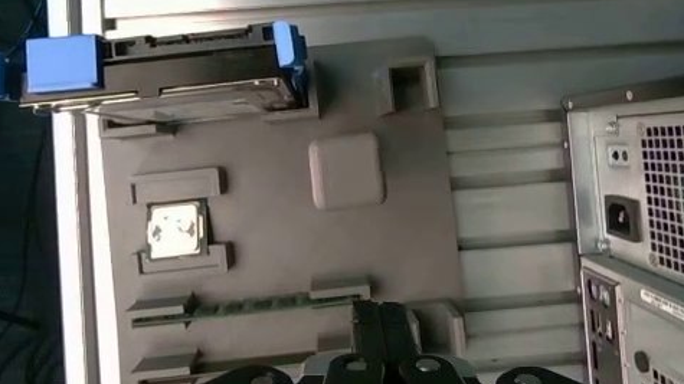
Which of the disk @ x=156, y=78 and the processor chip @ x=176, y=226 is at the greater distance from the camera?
the processor chip
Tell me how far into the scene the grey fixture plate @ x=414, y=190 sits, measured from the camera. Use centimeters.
about 36.2 centimeters
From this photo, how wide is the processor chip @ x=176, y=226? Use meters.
about 0.038 meters
